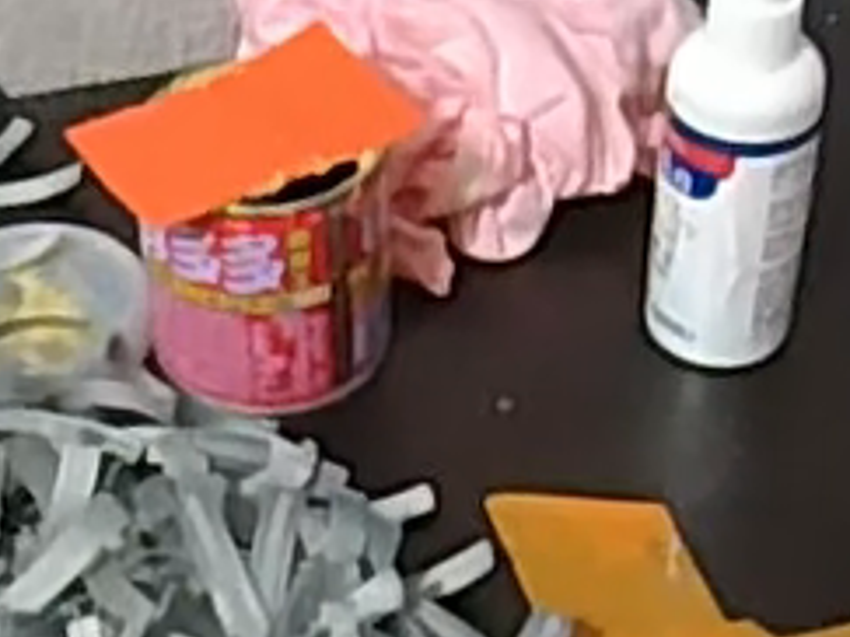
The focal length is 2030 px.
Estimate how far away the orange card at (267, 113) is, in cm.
52.0
